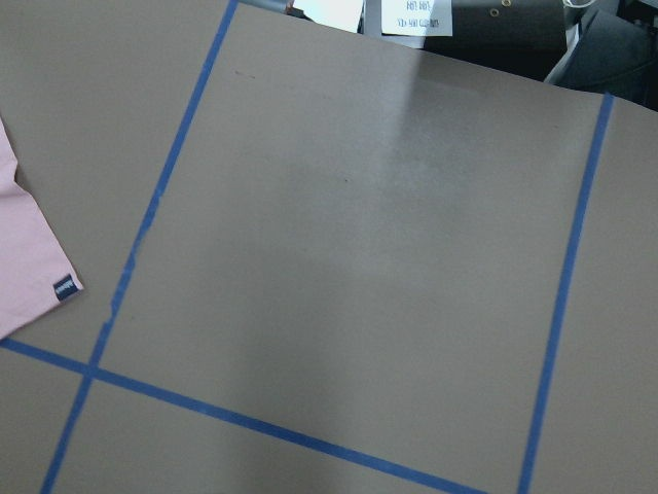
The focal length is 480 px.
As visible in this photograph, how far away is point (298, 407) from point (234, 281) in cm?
13.0

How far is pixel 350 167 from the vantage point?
0.473 meters

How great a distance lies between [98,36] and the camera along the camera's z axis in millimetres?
506

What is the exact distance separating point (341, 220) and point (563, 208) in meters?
0.216

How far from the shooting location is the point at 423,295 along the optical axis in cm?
44.8

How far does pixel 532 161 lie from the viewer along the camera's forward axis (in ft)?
1.547

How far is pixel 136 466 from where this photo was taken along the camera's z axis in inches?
16.60

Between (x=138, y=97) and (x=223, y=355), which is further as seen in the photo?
(x=138, y=97)

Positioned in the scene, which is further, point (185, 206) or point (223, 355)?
point (185, 206)

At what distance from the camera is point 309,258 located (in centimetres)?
45.6

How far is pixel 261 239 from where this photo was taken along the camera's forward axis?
18.11 inches

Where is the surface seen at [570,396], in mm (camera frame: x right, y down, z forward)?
(216, 137, 429)

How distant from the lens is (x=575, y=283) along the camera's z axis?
0.448m

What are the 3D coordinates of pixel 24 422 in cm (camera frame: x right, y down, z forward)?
(-27.8, 16.1, 43.0)

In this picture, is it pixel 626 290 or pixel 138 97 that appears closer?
pixel 626 290

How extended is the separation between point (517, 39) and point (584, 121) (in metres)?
0.111

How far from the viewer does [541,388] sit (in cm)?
43.0

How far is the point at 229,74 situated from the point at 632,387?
49.1 cm

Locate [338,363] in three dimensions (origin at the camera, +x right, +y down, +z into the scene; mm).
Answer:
(8, 109, 436)

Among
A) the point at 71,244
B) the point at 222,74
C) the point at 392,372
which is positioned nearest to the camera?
the point at 392,372

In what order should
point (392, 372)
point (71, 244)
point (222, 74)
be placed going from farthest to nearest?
point (222, 74), point (71, 244), point (392, 372)

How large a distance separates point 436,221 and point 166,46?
1.103 feet

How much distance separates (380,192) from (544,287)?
0.178 metres
